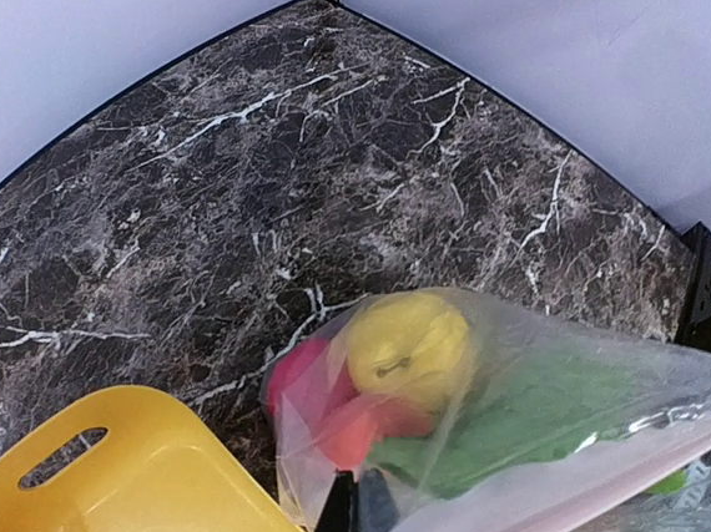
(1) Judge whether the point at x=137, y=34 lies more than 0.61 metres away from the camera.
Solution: No.
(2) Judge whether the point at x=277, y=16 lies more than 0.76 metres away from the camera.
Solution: No.
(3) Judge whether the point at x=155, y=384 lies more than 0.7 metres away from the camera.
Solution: No.
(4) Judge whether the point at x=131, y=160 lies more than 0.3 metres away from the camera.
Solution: Yes.
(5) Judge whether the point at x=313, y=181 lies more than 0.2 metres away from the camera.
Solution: Yes.
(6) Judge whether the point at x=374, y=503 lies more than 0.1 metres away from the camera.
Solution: No.
